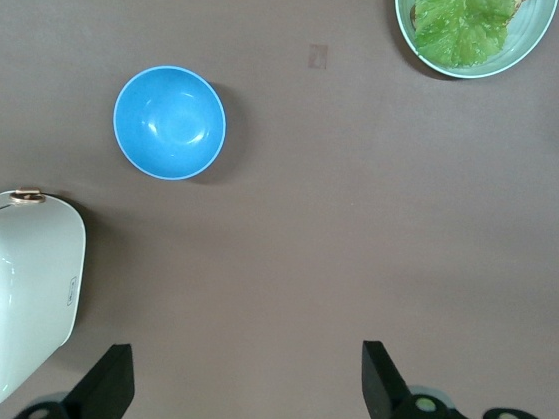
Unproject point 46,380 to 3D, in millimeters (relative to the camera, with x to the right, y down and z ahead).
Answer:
(-366, 269, 602)

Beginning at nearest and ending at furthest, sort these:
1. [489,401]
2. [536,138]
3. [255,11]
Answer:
[255,11], [536,138], [489,401]

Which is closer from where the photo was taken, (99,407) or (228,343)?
(99,407)

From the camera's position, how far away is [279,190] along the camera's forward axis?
0.537 metres

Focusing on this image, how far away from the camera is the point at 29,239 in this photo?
0.420 m

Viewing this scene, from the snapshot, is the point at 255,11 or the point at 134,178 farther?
the point at 134,178

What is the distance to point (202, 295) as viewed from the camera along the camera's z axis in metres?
0.571

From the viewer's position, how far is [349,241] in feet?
1.818

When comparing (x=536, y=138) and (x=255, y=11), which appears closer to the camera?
(x=255, y=11)

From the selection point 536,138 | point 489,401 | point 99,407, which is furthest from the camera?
point 489,401

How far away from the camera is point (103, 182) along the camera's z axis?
531mm

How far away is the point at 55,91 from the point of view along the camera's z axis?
1.645 feet

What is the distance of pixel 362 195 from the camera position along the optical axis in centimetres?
53.9

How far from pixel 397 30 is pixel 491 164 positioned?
22.2 cm

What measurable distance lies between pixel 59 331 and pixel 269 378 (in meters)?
0.310

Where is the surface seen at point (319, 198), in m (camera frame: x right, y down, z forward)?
(0.055, -0.015, 0.539)

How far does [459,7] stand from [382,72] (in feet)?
0.368

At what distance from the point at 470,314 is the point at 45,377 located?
0.661 meters

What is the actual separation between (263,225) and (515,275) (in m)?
0.376

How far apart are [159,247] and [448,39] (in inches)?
18.31

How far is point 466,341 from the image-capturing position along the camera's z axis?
0.593m

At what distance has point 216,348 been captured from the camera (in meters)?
0.592

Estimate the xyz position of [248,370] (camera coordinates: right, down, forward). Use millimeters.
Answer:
(-48, 249, 601)
